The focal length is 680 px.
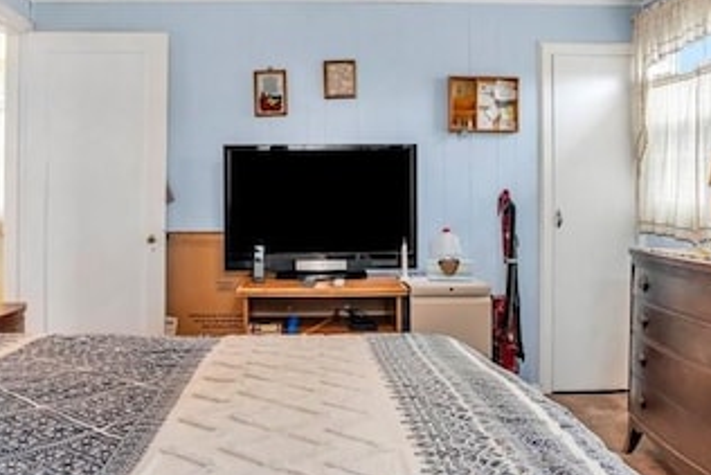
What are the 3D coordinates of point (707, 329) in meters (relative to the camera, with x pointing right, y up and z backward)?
(1.27, -0.33, -2.56)

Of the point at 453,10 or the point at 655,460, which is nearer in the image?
the point at 655,460

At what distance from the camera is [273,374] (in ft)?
5.39

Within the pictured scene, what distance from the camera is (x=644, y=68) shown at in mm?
3869

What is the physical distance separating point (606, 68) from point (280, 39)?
1900mm

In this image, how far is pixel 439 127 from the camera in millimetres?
3963

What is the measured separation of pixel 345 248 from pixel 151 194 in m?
1.11

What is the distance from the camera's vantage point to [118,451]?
110cm

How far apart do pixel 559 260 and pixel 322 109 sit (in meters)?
1.62

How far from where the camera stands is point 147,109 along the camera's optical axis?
363 cm

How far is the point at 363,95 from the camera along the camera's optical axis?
390cm

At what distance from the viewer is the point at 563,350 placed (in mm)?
4052

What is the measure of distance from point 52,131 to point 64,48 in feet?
1.53

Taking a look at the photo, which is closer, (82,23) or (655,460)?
(655,460)

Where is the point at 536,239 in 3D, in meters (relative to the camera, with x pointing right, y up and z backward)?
(1.04, -0.01, -4.03)

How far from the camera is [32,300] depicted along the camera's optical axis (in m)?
3.60

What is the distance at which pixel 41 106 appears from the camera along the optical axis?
3609mm

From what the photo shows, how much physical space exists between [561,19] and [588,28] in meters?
0.17

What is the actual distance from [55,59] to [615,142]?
3221 mm

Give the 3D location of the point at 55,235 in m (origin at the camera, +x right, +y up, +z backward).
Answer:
(-1.67, 0.01, -3.62)

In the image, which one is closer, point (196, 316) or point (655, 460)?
point (655, 460)
